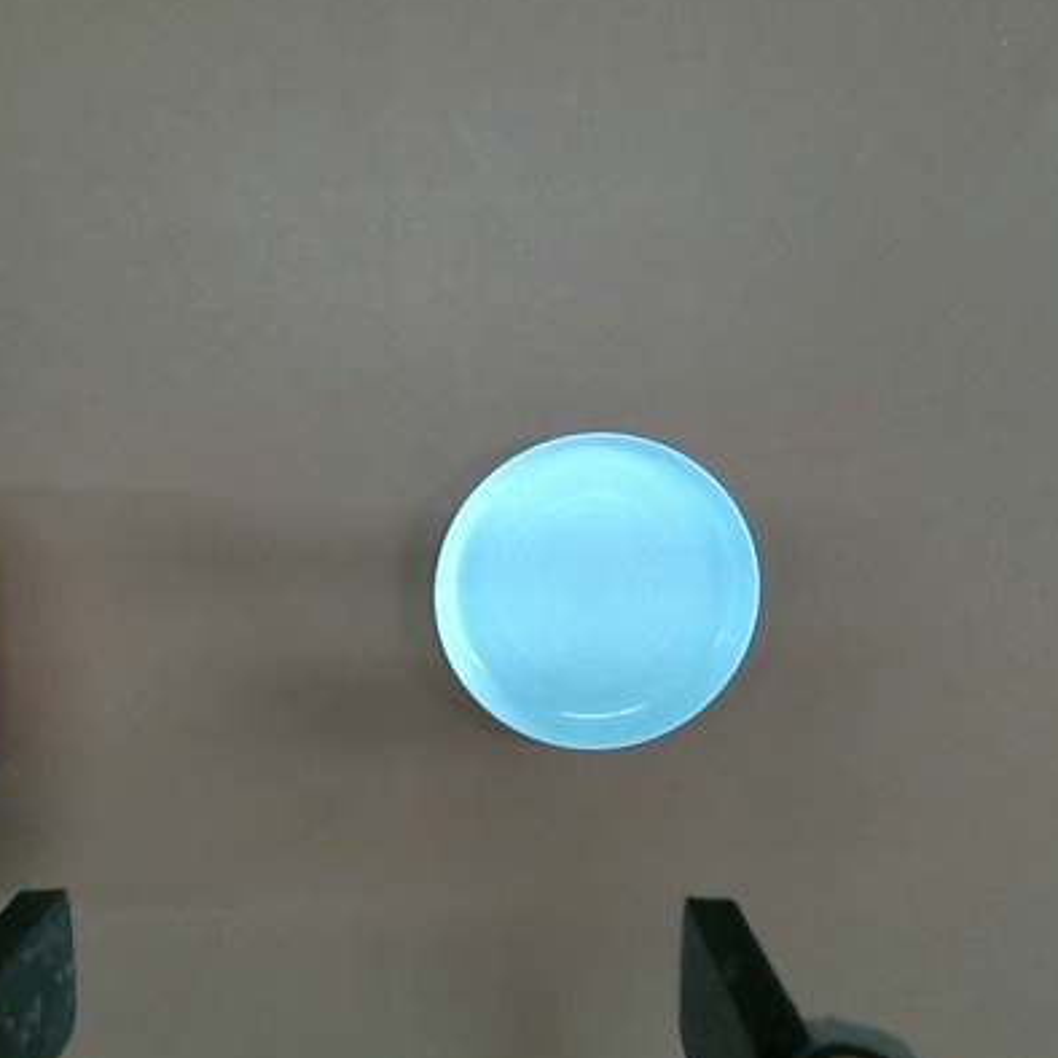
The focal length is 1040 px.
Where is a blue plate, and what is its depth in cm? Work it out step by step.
Location: (600, 565)
Opposite edges: (436, 590), (758, 590)
Size in pixels = 758 - 436 = 322 px
Physical size ≈ 18.5 cm
Depth = focal length * physical size / size in pixels = 1040 * 18.5 / 322 = 59.8 cm
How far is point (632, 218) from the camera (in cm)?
58.3
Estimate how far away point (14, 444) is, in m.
0.601
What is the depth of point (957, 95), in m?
0.573
